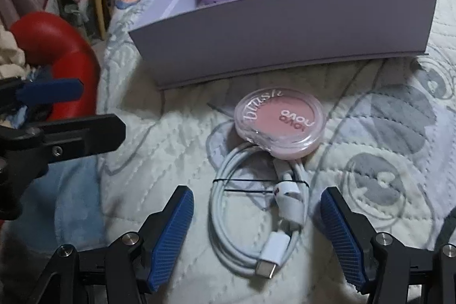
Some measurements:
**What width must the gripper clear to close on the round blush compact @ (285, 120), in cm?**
5.5 cm.

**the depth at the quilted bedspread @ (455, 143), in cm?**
12.2 cm.

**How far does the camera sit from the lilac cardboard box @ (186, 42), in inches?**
6.1 in.

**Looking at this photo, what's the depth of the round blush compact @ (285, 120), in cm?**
14.0 cm.

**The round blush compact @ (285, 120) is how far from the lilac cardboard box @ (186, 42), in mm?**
85 mm.

